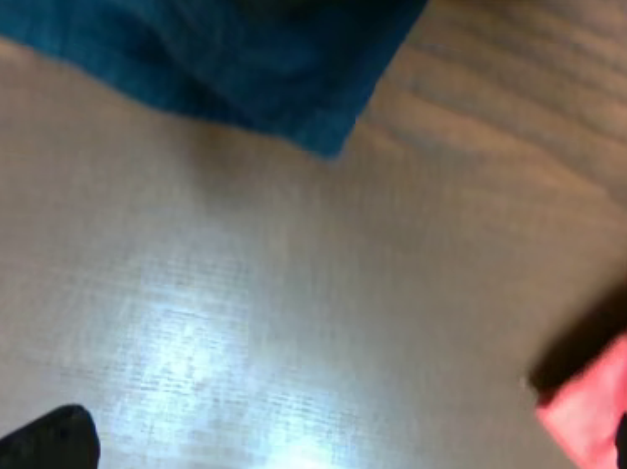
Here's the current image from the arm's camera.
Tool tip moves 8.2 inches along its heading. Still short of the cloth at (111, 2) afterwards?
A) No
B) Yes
A)
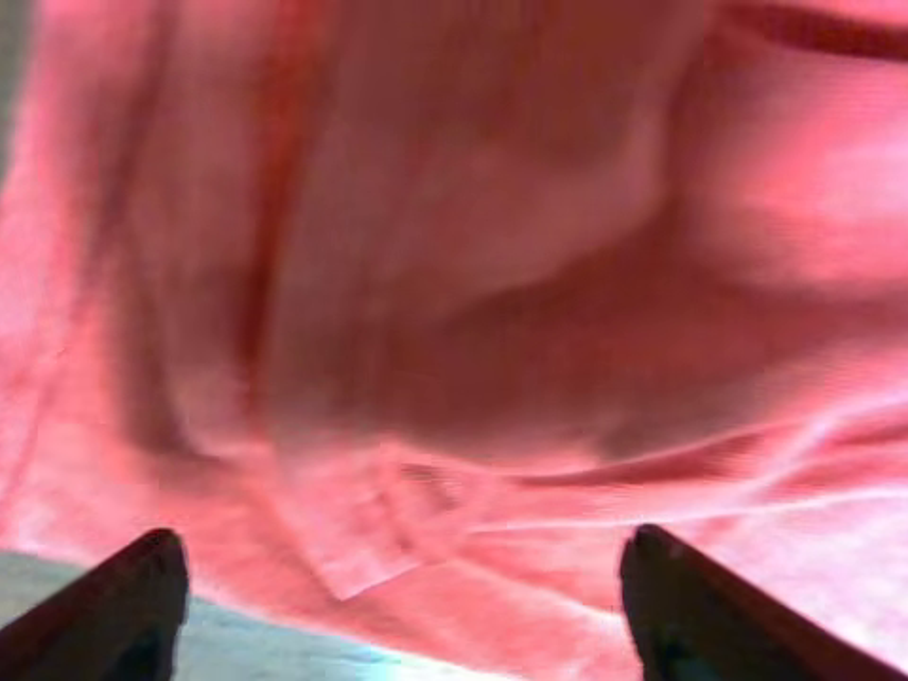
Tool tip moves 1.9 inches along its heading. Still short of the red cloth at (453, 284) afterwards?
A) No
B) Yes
A)
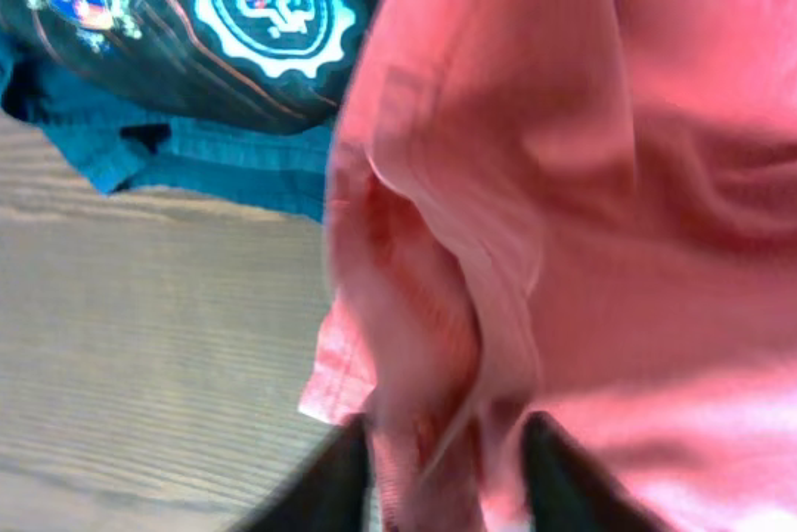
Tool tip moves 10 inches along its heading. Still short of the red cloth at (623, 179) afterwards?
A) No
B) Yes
A)
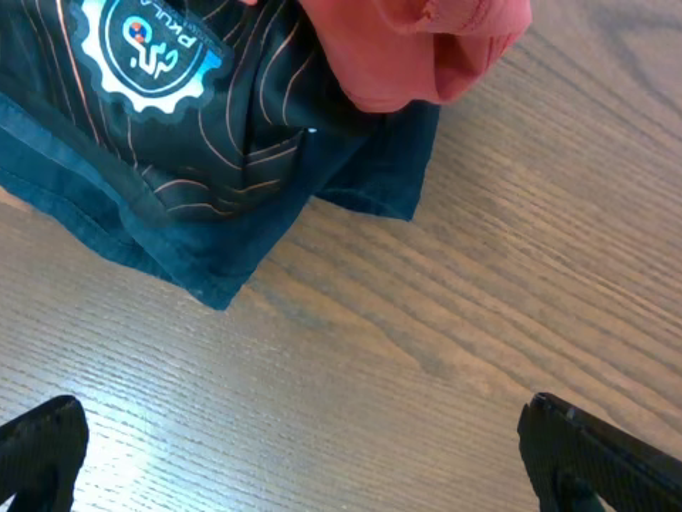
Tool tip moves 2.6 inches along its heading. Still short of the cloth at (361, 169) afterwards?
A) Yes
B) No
A)
